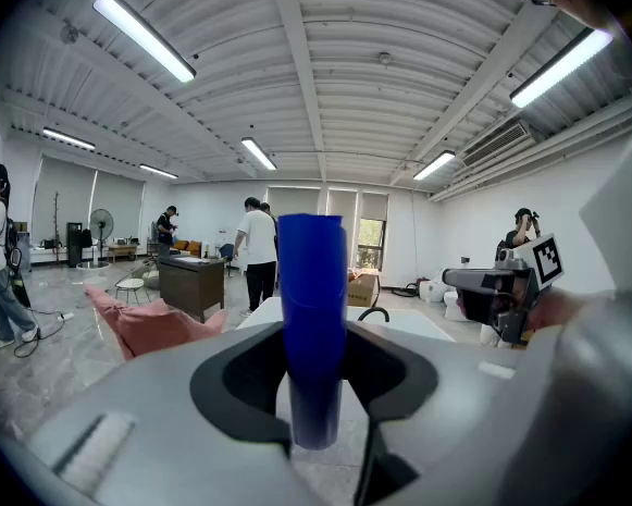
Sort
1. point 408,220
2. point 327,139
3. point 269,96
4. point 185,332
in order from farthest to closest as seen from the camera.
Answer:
point 408,220
point 327,139
point 269,96
point 185,332

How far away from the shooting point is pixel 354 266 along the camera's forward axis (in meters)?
4.43

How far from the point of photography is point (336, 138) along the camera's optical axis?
2438mm

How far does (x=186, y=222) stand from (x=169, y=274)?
3907 millimetres

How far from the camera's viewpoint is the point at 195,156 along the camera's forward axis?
9.767 ft

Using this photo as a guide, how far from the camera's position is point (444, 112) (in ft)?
4.33

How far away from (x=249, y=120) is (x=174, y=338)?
9.242ft

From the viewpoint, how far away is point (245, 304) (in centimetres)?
249.8

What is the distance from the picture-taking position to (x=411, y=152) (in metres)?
2.45

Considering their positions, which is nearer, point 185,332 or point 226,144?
point 185,332

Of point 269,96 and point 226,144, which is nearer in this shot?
point 269,96

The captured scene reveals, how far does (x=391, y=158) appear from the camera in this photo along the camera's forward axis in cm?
245.6

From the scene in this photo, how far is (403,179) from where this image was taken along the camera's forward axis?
12.269ft

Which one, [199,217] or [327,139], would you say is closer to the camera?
[327,139]

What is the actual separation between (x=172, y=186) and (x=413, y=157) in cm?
712.6

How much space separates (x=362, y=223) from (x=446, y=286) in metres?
2.66

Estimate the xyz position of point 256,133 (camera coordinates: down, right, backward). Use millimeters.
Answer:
(-2062, -1032, -2326)

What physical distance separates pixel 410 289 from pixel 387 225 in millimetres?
1816

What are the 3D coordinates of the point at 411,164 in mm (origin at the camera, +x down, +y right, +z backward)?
(-1593, 1764, -2521)

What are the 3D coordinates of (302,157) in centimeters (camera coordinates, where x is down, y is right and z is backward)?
(-210.8, -28.3, -326.3)

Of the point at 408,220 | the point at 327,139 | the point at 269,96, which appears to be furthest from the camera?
the point at 408,220

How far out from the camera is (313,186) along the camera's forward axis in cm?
428.9

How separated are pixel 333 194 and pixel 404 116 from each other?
2803 mm
